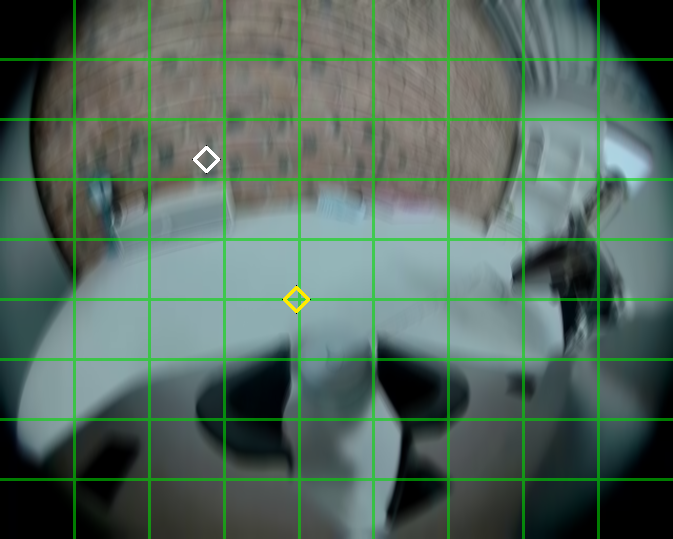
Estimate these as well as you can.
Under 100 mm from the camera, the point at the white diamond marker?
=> No
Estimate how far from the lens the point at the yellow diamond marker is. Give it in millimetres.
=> 152 mm
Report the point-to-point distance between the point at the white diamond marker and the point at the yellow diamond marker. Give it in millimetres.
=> 402 mm
